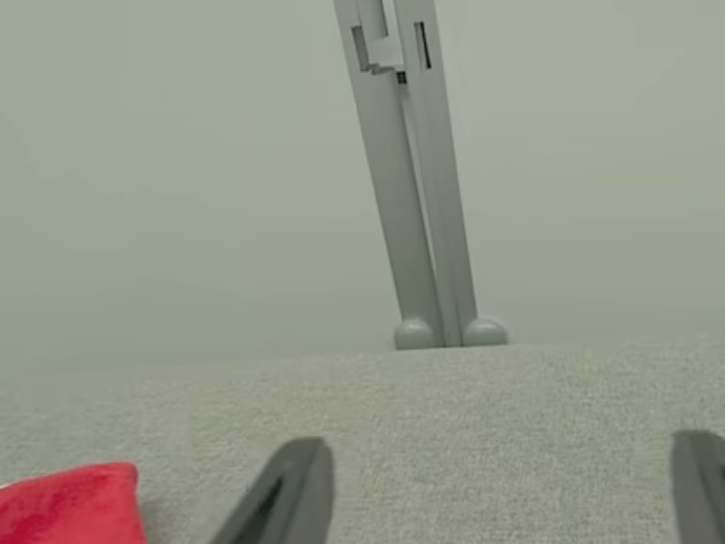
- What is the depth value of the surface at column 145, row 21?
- 76.7cm
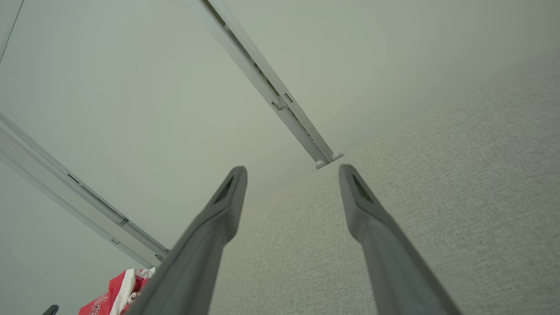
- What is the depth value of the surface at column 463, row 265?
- 18.9cm
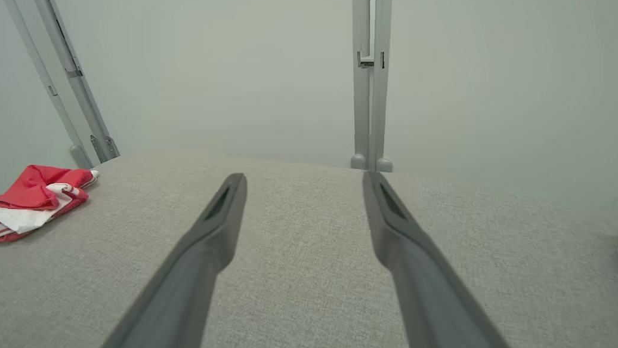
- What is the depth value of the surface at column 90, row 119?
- 107.1cm
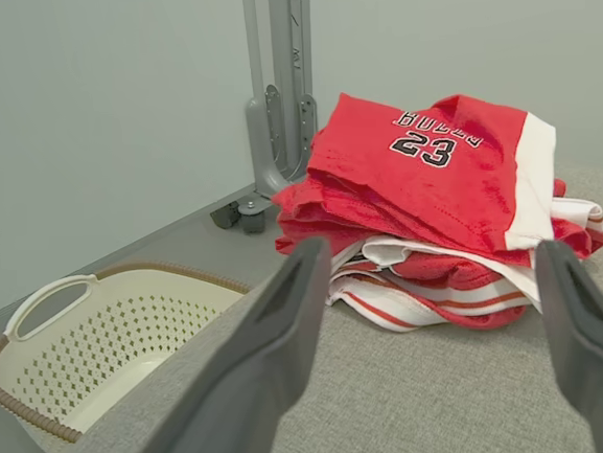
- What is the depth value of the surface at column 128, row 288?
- 72.7cm
